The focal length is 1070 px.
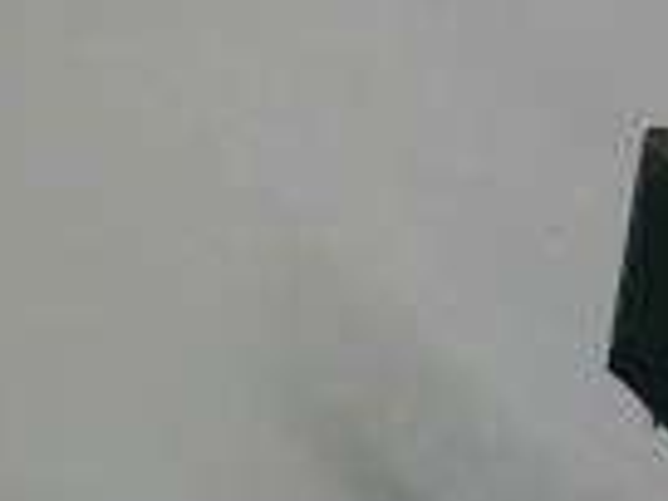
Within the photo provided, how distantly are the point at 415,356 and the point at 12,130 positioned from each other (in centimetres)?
10.1

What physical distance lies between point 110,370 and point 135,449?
0.016 m

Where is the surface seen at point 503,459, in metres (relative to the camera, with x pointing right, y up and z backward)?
(0.024, -0.031, -0.163)

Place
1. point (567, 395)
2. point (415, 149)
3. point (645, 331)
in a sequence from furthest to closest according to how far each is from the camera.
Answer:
point (415, 149), point (567, 395), point (645, 331)

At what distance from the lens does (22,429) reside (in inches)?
6.93

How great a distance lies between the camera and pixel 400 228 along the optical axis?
190 mm

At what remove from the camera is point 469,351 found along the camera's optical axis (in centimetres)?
17.4

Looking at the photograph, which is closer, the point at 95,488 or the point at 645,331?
the point at 645,331

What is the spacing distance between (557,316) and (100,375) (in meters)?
0.076

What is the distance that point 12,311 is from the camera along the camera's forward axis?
19.0 centimetres

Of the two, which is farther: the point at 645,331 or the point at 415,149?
the point at 415,149

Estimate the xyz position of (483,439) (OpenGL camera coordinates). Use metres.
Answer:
(0.022, -0.028, -0.165)

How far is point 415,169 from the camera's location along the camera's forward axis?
19.7 cm

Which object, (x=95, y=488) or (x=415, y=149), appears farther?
(x=415, y=149)

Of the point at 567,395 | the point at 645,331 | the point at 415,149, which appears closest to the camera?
the point at 645,331

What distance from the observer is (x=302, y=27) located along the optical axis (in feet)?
0.734

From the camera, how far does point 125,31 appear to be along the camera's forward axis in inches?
9.10

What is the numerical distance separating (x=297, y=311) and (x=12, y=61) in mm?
97

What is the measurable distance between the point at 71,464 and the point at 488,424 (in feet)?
0.218

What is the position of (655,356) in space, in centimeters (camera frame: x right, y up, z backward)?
(3.0, -1.0, -10.7)

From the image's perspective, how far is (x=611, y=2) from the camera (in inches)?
8.49

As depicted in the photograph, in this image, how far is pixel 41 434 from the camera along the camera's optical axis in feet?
0.573
